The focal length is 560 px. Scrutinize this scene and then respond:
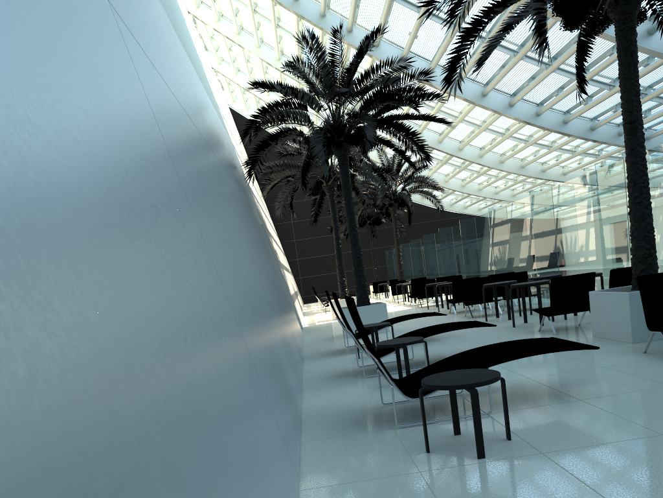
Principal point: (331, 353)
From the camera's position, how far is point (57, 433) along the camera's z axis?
101 cm

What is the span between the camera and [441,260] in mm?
23130

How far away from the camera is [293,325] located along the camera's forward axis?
37.8ft

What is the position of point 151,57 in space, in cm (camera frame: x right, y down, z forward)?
(-146, -241, 458)

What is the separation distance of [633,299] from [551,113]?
14.1 metres

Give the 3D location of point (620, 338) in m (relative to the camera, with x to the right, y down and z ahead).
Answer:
(3.78, -0.20, 7.38)

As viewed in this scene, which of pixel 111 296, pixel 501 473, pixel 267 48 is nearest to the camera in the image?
pixel 111 296

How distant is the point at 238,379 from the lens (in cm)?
302

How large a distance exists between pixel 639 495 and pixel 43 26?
10.9 ft

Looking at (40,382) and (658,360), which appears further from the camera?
(658,360)

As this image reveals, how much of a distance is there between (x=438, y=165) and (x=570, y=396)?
2538 cm

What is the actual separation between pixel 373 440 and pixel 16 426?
3.80 m

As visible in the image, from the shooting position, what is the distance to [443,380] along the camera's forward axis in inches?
157

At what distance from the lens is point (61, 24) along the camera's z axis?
2127 mm

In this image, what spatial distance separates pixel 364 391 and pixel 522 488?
3420 millimetres

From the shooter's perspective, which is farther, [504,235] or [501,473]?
[504,235]

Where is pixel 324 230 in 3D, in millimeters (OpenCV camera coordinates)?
(-447, -8121, 37119)

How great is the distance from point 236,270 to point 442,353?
4462 millimetres

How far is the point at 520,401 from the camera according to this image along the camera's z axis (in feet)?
16.8

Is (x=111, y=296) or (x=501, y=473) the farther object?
(x=501, y=473)

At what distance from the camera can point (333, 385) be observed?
23.6 ft

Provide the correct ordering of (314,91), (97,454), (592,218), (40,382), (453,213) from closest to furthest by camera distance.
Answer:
(40,382), (97,454), (592,218), (314,91), (453,213)

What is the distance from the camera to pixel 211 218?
453 cm
